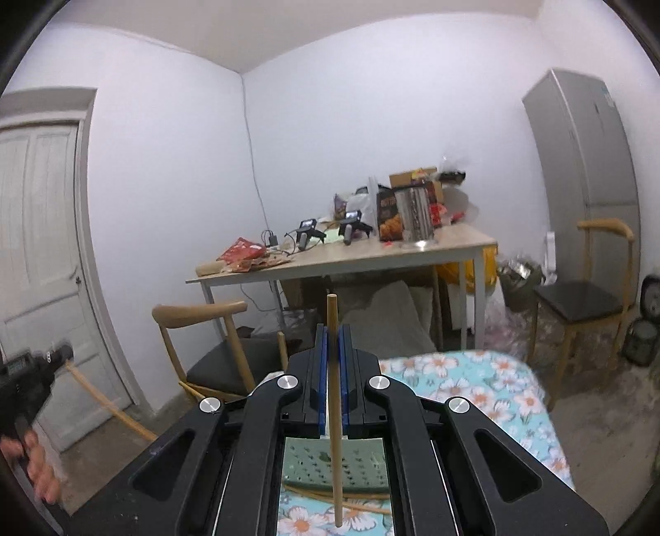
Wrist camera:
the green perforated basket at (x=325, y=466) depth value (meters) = 0.232
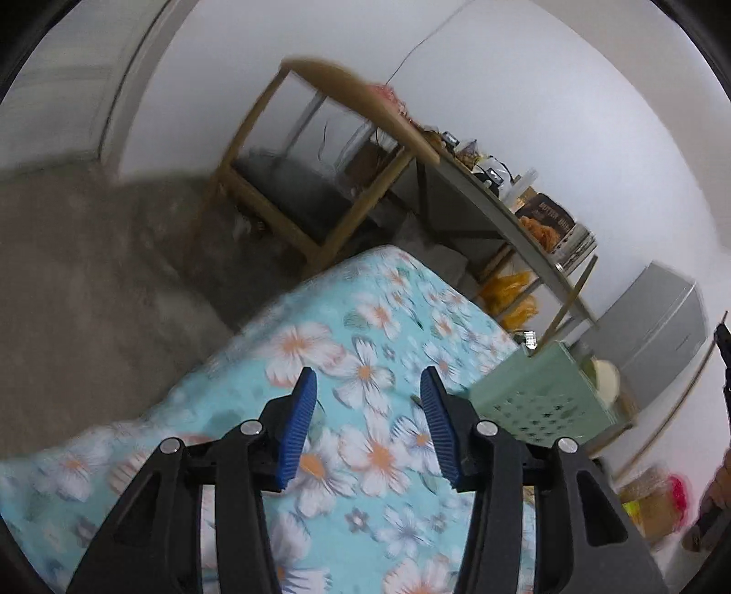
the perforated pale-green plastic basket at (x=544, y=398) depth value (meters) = 0.237
